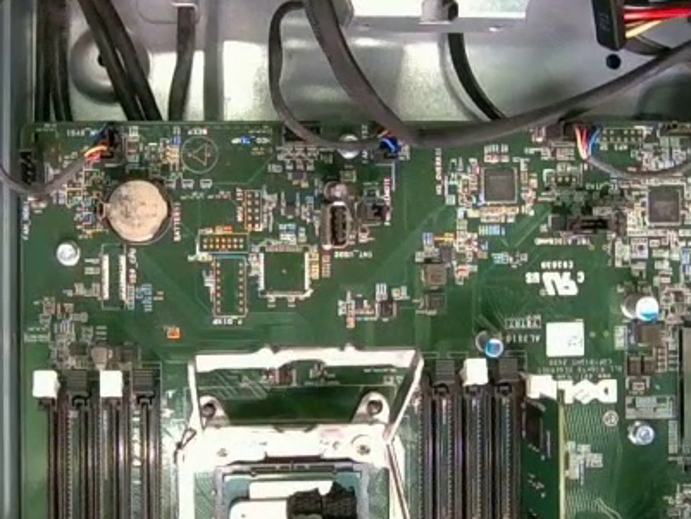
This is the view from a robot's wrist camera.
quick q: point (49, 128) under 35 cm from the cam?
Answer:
Yes.
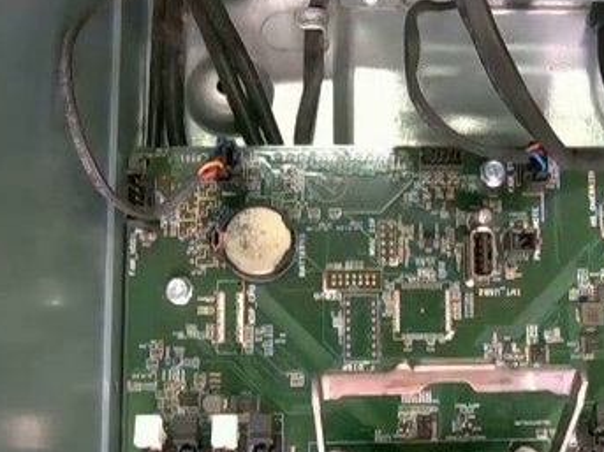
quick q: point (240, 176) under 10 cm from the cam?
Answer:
No.
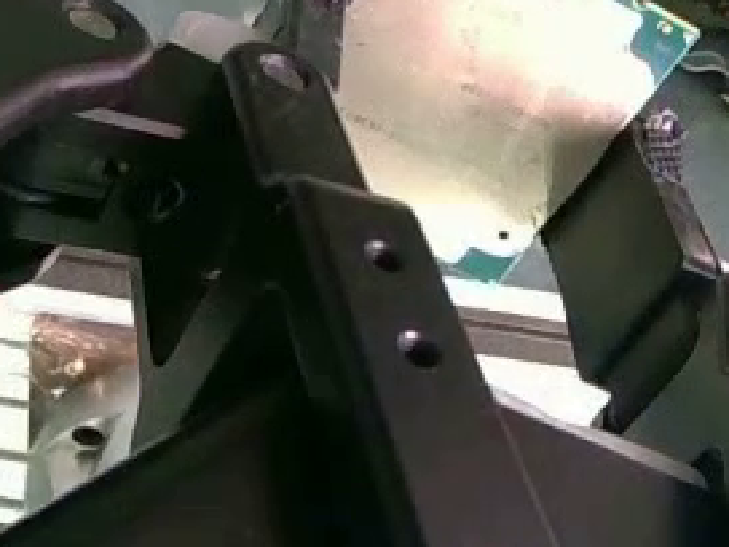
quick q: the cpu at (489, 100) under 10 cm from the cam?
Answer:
No.
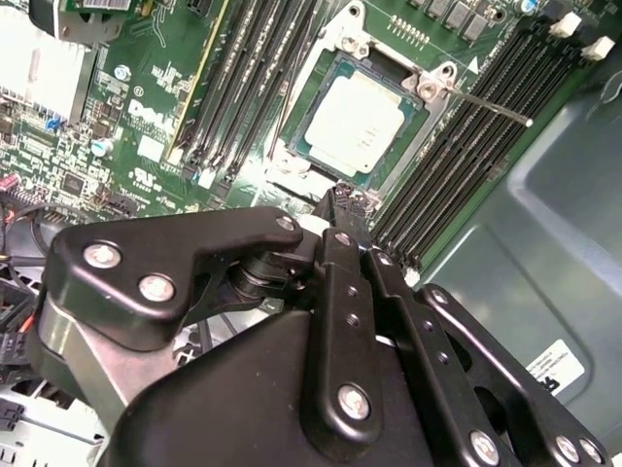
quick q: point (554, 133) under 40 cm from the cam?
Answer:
Yes.
